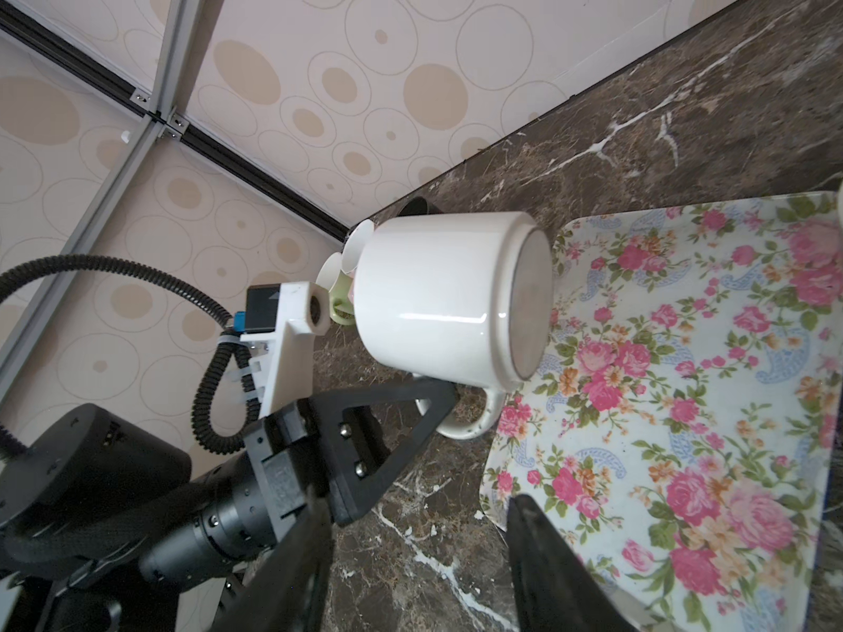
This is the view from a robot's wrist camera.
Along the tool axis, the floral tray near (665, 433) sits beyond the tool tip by 134 millimeters.
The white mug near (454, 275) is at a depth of 155 millimeters.
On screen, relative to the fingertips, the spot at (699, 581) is lower.
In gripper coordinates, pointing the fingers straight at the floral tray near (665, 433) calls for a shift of 184 millimeters right and 105 millimeters down.
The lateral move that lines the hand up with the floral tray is 184 millimeters right.
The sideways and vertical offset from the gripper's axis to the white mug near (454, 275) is 16 millimeters right and 32 millimeters up.
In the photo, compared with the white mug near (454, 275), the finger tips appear lower.
